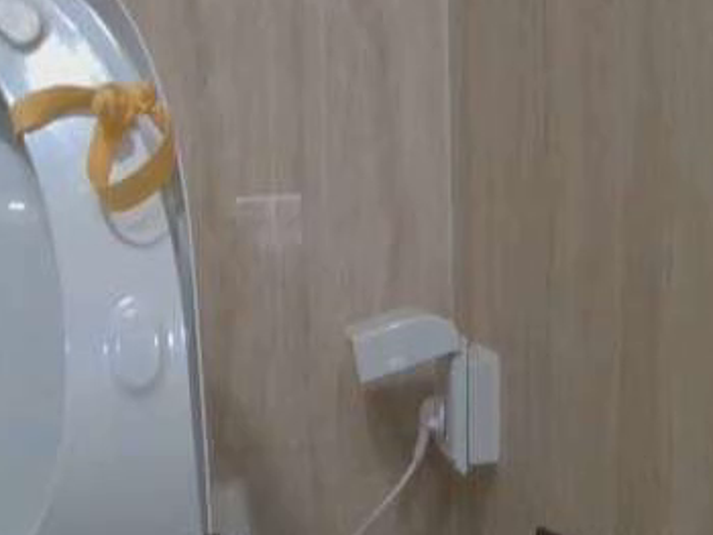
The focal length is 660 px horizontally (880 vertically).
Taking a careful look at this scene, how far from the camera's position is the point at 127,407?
40.8 centimetres

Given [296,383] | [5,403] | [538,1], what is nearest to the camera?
[5,403]

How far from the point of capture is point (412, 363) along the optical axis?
0.673 m

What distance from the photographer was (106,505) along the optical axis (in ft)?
1.289

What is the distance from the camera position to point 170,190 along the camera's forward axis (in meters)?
0.455

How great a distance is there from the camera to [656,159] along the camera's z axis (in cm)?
43.6

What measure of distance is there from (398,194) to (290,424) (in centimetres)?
22.9

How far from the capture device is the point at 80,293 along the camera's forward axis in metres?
0.426

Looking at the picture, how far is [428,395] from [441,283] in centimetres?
9.7

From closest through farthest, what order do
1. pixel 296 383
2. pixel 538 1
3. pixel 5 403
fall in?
1. pixel 5 403
2. pixel 538 1
3. pixel 296 383

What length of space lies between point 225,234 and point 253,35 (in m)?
0.171

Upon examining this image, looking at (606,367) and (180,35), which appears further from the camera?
(180,35)

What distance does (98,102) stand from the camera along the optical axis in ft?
1.505

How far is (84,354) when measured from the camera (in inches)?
16.33

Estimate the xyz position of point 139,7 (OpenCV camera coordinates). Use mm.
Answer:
(-239, -212, 739)

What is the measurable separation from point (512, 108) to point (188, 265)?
368mm

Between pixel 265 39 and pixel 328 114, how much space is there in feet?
0.306

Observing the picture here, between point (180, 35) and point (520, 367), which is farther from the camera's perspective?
point (180, 35)

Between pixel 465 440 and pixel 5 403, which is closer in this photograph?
pixel 5 403

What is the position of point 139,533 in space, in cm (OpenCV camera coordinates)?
(-13.4, 12.3, 39.2)

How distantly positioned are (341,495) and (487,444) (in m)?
0.167

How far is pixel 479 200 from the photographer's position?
0.741 m

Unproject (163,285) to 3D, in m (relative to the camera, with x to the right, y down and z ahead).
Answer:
(-0.127, 0.010, 0.432)
